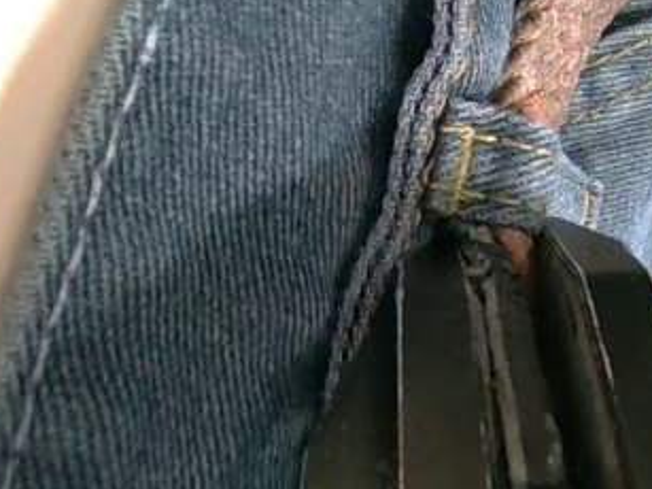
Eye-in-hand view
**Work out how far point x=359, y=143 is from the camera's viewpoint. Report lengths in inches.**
~3.6 in

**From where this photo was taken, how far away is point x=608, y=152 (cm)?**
~11.8 cm

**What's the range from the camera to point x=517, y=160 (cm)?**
~8.8 cm

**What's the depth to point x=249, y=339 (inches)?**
~3.4 in

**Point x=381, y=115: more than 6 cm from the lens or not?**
yes

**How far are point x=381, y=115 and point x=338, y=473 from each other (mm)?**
~44 mm

